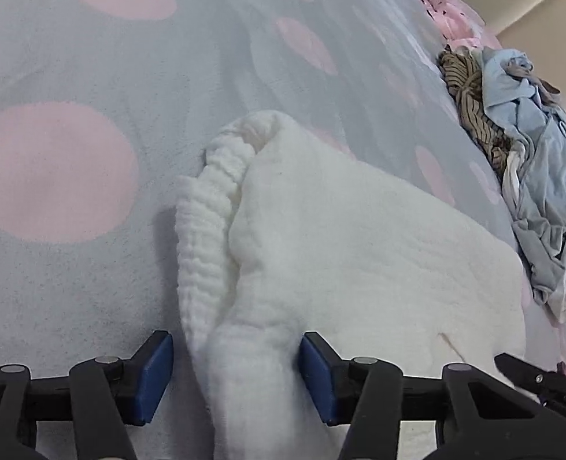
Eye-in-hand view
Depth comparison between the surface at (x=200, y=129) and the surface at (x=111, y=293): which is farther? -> Farther: the surface at (x=200, y=129)
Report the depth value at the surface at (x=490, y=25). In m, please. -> Roughly 1.368 m.
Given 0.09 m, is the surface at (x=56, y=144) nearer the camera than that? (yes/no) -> No.
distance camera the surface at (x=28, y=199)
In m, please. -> 0.134 m from the camera.
